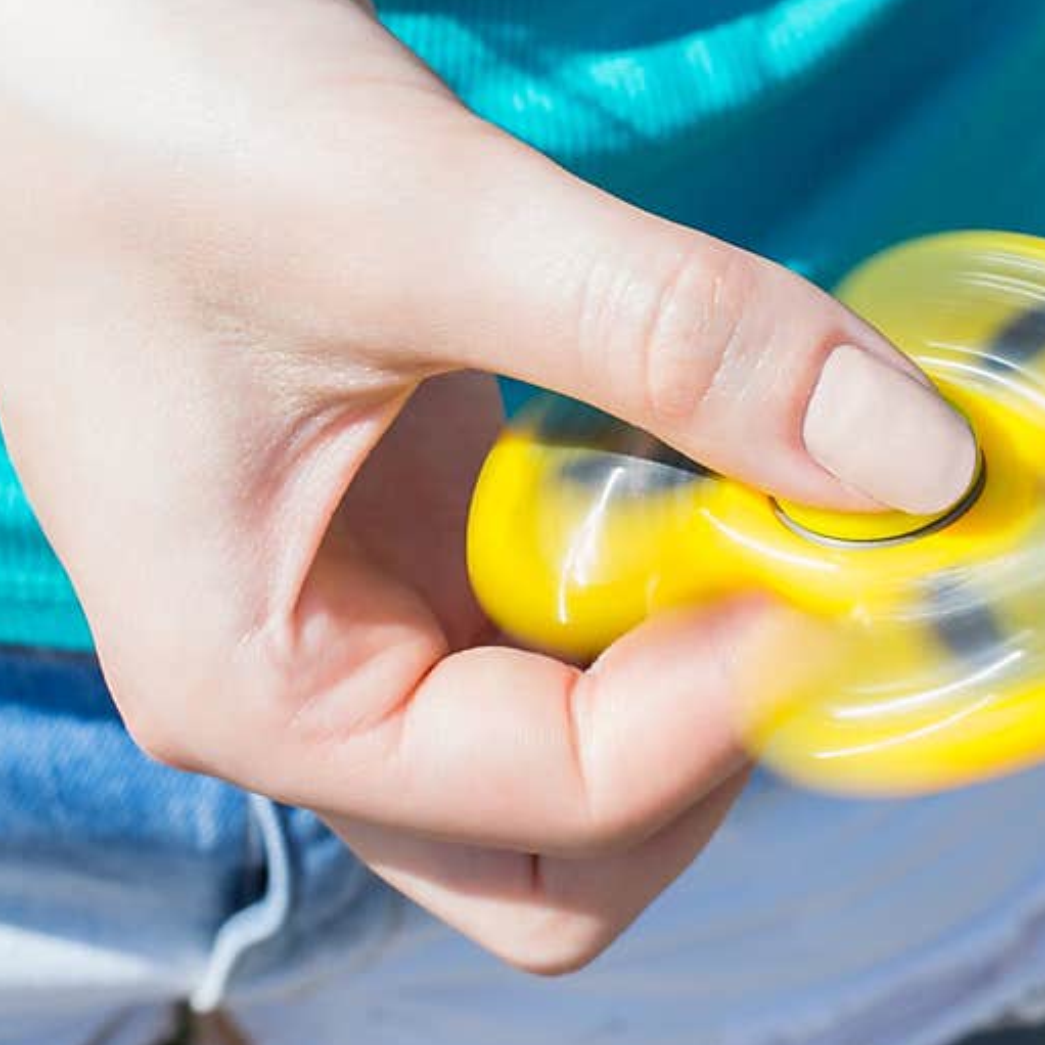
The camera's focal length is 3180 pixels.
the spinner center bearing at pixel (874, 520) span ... 19 millimeters
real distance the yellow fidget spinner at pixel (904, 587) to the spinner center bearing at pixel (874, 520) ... 8 millimeters
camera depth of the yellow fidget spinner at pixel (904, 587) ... 319 millimeters
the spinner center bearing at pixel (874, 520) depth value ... 318 millimeters
